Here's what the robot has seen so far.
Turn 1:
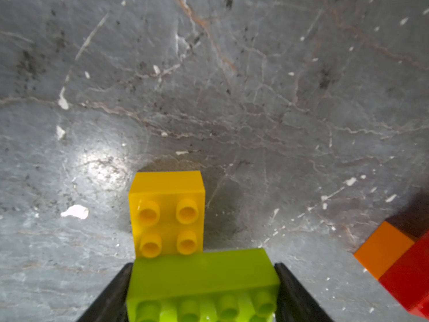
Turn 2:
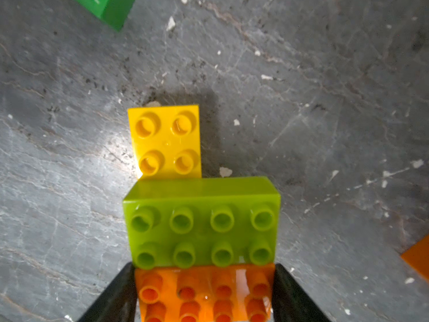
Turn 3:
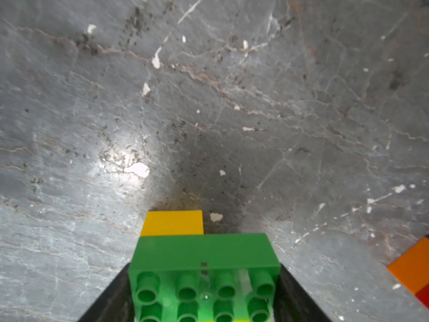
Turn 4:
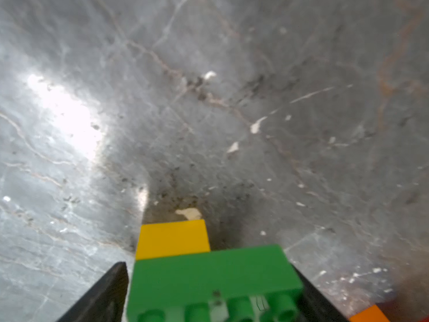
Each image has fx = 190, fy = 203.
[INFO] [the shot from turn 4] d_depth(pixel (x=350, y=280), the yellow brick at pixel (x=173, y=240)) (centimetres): 7
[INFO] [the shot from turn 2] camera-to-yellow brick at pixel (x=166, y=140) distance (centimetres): 9
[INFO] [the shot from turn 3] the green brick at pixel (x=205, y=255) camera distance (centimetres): 10
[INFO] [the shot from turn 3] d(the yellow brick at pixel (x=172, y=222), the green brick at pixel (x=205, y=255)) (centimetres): 2
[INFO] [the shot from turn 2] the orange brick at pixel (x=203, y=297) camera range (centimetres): 9
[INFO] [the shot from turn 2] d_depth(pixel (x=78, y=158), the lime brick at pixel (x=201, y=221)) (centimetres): 3
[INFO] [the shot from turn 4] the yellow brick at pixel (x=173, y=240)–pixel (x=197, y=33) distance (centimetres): 8
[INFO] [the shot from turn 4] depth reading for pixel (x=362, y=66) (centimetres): 8
